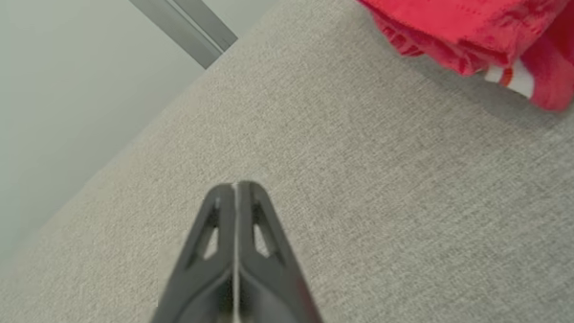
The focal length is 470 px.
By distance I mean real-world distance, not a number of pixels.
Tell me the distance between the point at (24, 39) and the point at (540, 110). 69.4 cm.
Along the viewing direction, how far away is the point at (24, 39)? 65.9 cm.
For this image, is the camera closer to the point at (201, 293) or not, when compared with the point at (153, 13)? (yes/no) Yes.
